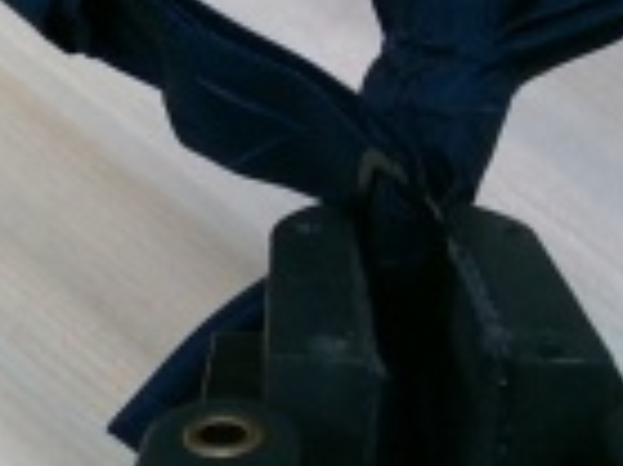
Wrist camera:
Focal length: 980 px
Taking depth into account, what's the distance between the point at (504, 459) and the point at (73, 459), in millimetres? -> 139 millimetres
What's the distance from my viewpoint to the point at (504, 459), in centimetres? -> 7.7 centimetres
